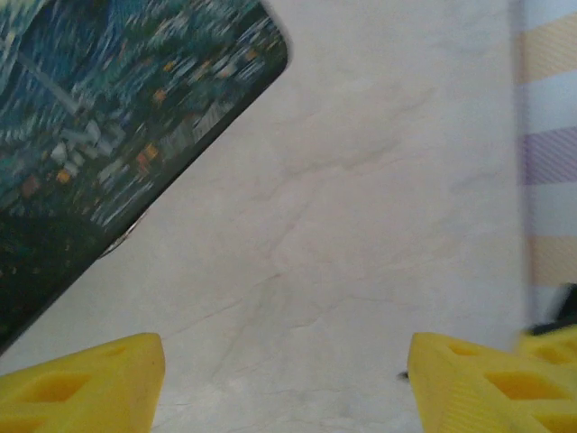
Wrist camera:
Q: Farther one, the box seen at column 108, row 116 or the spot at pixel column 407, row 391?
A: The spot at pixel column 407, row 391
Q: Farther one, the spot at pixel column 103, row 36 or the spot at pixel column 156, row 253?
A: The spot at pixel column 156, row 253
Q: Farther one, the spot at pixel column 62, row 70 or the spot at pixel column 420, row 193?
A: The spot at pixel column 420, row 193
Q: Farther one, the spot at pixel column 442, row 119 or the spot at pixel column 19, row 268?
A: The spot at pixel column 442, row 119
